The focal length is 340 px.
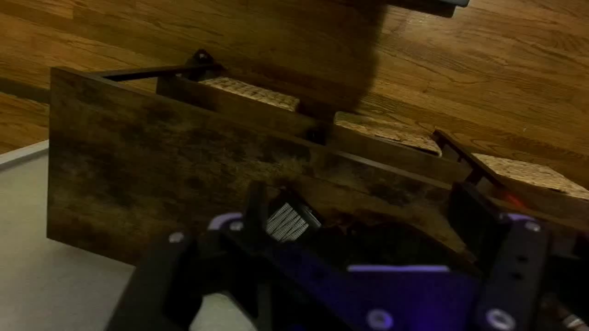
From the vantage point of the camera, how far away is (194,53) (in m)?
1.307

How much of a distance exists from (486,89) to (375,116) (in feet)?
1.311

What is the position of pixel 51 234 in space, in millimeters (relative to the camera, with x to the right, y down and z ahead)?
(-497, 138, 686)

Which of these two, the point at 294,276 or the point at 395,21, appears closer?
the point at 294,276

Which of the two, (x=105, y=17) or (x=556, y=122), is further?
(x=105, y=17)

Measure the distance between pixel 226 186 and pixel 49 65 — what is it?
4.206 feet

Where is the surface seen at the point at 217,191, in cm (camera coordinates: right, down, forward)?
(-14.2, 4.5, 60.9)

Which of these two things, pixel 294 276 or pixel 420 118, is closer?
pixel 294 276

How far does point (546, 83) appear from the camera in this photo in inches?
46.88

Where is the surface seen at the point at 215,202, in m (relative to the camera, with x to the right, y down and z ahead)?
(-0.148, 0.065, 0.616)

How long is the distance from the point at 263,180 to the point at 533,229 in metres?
0.495

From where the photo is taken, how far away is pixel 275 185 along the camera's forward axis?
59.1 centimetres

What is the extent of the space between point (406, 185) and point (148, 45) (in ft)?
3.890

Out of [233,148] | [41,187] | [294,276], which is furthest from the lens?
[41,187]

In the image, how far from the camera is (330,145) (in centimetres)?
90.9

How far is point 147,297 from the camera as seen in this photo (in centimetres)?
8.3

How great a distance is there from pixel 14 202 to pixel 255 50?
0.873 m

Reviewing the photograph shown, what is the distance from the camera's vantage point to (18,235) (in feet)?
2.358

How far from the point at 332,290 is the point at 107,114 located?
623 millimetres

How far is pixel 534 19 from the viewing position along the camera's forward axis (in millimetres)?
1134

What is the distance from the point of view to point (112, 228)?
66.4 cm

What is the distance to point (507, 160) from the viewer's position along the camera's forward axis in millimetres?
1193

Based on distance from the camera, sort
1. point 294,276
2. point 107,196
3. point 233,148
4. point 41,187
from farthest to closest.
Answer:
point 41,187 → point 107,196 → point 233,148 → point 294,276
